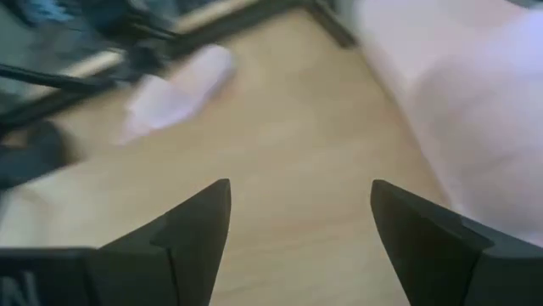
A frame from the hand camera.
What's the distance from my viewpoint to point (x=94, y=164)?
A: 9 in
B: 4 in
A
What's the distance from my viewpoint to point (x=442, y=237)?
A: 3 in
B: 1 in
A
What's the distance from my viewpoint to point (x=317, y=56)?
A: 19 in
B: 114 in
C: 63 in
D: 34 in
A
